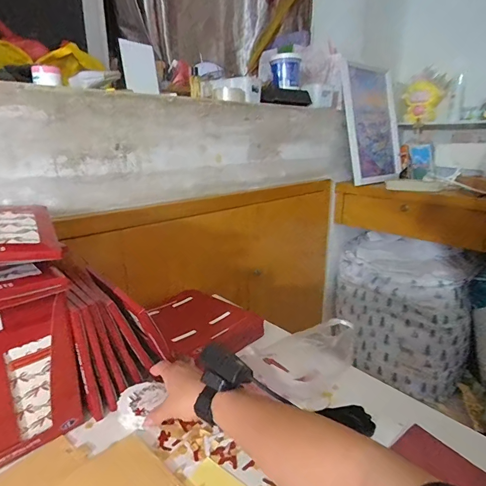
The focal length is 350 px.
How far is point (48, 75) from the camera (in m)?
0.758
